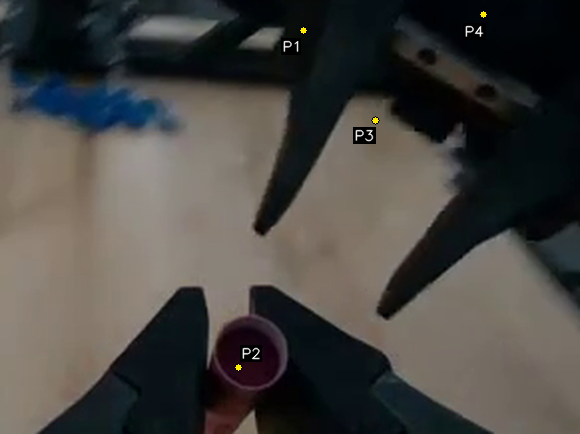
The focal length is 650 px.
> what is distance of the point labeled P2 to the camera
About 85 millimeters.
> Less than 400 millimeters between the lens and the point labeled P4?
Yes.
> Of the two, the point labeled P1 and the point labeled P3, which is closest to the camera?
The point labeled P1.
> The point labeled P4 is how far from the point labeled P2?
About 148 millimeters.
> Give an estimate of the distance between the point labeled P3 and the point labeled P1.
About 490 millimeters.
